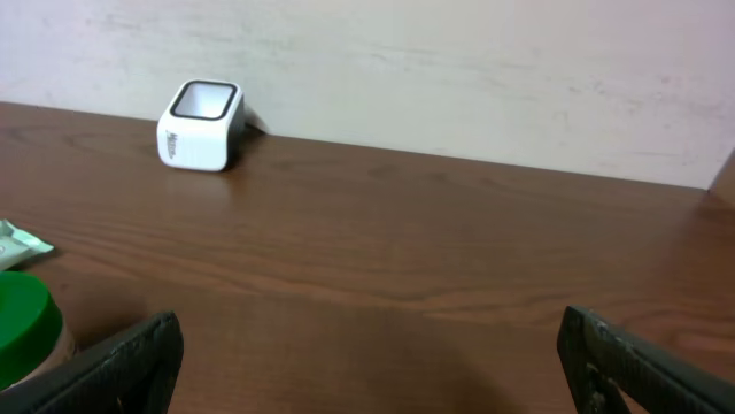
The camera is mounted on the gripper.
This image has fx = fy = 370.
Compute the lateral displacement of the green packet from the center of the fingertips. Give it in m. Return JSON. Use signs: + is right.
Answer:
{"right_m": -0.291}
How far in the gripper's pointing direction does the green packet lie beyond the fingertips, in m? Return JSON.
Answer:
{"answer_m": 0.195}
